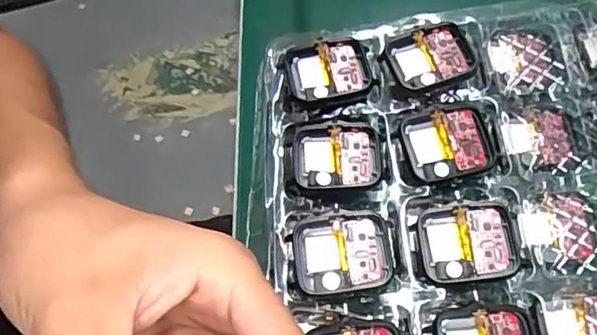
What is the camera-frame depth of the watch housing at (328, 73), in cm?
28.2
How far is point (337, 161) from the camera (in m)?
0.26
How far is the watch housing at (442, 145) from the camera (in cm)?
26.0
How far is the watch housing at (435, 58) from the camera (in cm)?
28.0
